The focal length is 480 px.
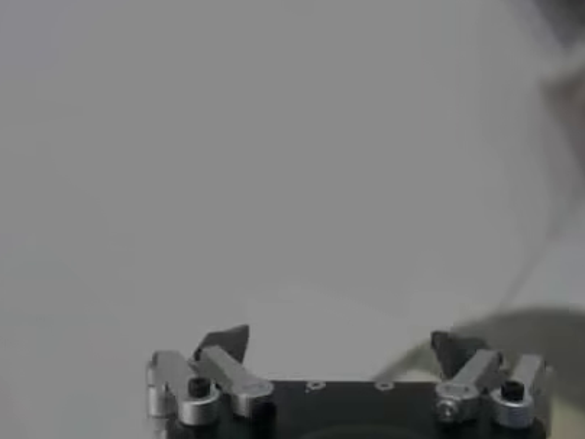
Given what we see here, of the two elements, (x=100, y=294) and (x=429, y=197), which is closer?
(x=100, y=294)

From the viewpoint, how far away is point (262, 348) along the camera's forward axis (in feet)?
1.866

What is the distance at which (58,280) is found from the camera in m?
0.491

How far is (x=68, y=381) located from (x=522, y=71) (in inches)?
31.68

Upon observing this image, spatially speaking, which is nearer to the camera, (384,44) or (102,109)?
(102,109)

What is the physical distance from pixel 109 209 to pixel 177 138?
0.109 meters

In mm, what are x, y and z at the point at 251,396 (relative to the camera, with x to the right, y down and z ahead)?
(-13, 55, 148)

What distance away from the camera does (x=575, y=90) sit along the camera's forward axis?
82.5 cm

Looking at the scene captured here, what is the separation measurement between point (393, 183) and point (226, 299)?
28.2 cm

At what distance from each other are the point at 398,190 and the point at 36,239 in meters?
0.448

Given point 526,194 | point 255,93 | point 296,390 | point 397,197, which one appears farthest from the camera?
point 526,194

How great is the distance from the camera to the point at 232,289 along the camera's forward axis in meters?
0.560

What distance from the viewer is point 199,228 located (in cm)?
54.9

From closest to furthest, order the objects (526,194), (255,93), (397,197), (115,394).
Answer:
(115,394) → (255,93) → (397,197) → (526,194)

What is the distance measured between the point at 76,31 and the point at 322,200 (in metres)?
0.335

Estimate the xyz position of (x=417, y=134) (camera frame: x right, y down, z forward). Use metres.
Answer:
(0.184, -0.125, 0.689)

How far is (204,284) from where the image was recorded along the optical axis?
54.7 cm

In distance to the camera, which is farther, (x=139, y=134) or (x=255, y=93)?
(x=255, y=93)

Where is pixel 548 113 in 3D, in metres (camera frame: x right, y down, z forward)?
(0.448, -0.185, 0.810)

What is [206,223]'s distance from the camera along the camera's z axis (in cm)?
55.4

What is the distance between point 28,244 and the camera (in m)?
0.483

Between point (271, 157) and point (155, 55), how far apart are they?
0.571 ft

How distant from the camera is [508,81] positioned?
0.778 metres
